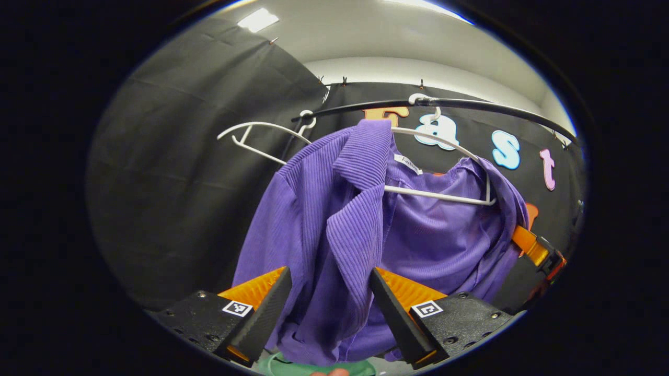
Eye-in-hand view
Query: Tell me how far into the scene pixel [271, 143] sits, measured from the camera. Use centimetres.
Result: 79.7 cm
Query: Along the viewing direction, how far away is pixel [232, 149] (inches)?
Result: 24.5 in
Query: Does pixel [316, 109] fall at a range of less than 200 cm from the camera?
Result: yes
